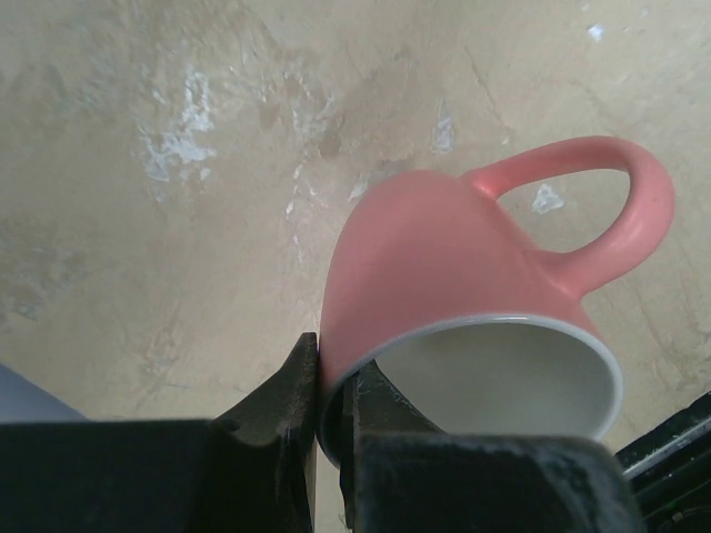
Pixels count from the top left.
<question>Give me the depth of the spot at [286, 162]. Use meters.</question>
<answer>around 0.247 meters</answer>
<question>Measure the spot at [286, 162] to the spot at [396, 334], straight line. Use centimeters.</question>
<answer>around 17.5 centimeters</answer>
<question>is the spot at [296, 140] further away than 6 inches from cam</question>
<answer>yes</answer>
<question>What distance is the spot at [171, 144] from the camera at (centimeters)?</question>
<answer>around 24.7 centimeters</answer>
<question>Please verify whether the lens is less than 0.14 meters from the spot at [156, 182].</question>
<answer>no</answer>
